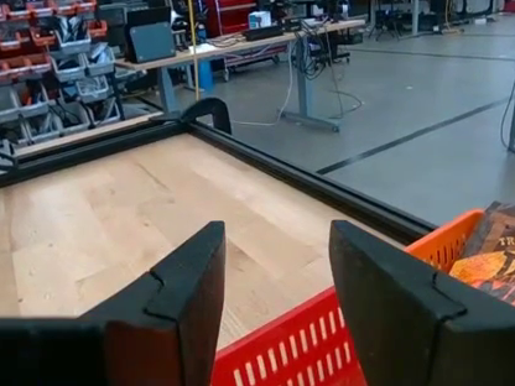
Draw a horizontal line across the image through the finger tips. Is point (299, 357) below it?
yes
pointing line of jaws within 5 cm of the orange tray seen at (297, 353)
no
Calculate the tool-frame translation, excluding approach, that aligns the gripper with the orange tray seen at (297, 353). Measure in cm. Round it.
2 cm to the right / 12 cm down
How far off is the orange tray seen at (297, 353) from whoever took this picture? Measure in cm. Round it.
22 cm
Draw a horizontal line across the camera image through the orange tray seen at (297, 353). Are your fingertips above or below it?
above
